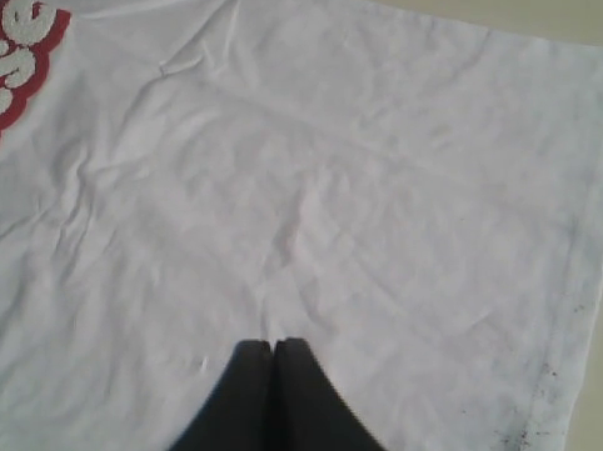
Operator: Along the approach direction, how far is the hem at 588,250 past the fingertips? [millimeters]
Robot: Around 228 millimetres
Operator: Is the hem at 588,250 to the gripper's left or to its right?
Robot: Right
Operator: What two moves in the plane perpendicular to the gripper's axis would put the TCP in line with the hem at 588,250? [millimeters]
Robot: 187 millimetres to the right; 72 millimetres down
